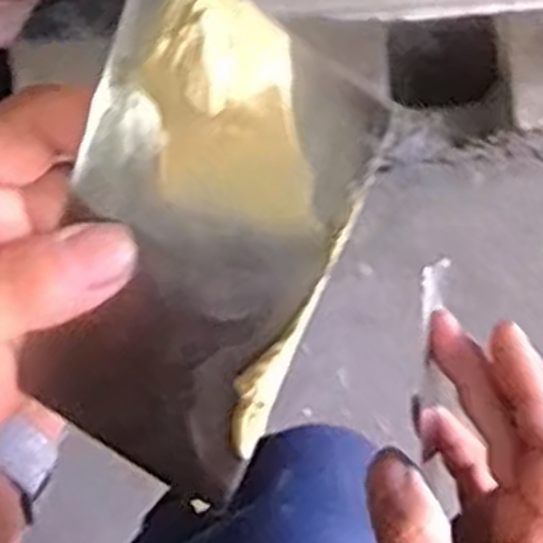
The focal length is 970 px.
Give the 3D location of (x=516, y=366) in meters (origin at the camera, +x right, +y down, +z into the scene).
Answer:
(0.085, 0.032, 0.339)

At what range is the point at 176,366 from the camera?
26.7cm

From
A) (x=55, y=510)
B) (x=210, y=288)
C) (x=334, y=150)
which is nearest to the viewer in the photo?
(x=334, y=150)

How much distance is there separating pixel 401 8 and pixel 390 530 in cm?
30.6

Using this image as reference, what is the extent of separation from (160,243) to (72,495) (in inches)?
25.33

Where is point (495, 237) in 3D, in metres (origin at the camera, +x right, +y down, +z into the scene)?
(0.181, -0.028, 0.779)

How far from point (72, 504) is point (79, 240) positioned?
0.638 meters

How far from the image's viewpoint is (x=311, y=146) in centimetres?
23.1

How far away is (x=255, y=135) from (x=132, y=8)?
44 mm

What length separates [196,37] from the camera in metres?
0.220

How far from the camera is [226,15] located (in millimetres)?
222

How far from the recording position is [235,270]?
25.0cm

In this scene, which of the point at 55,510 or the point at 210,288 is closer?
the point at 210,288

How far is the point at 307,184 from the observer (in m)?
0.234

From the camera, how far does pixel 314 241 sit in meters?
0.238

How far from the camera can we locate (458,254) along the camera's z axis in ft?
2.548

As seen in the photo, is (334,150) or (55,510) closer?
(334,150)

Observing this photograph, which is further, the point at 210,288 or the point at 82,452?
the point at 82,452

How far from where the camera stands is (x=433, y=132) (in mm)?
830

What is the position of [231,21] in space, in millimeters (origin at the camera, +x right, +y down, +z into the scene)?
(-9, -58, 222)

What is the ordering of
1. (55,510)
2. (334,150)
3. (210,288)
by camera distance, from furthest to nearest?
1. (55,510)
2. (210,288)
3. (334,150)

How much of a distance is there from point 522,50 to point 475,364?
0.526 metres
